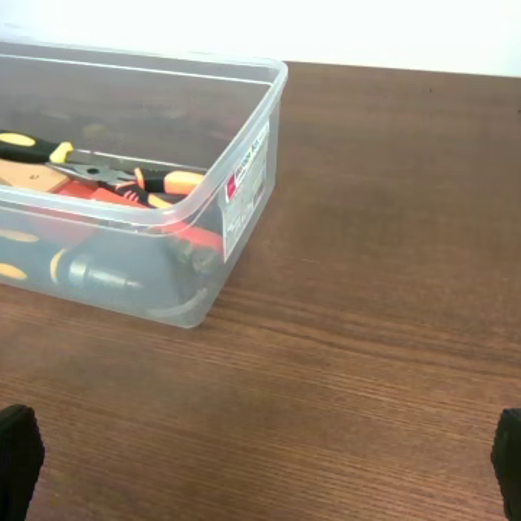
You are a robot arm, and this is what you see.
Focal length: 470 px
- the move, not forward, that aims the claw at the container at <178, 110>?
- Left 0.073m / up 0.023m
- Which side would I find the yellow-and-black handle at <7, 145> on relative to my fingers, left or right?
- Left
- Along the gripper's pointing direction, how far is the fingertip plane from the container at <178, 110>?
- Approx. 0.322m
